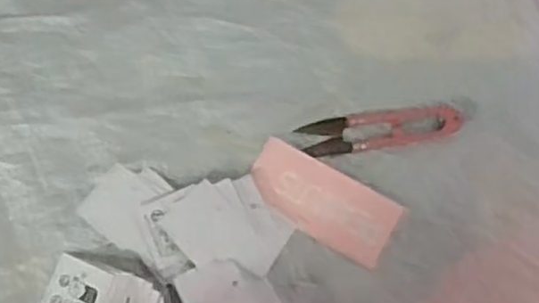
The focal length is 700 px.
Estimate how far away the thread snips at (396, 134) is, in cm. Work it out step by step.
Edge pixels: (295, 133), (458, 110)
Physical size: about 10.6 cm
Size in pixels = sqrt((458 - 295)^2 + (133 - 110)^2) = 165 px
Depth = focal length * physical size / size in pixels = 700 * 10.6 / 165 = 45.0 cm
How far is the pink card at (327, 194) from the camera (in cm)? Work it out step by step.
Edge pixels: (253, 163), (389, 239)
Physical size: about 9.9 cm
Size in pixels = sqrt((389 - 253)^2 + (239 - 163)^2) = 156 px
Depth = focal length * physical size / size in pixels = 700 * 9.9 / 156 = 44.4 cm
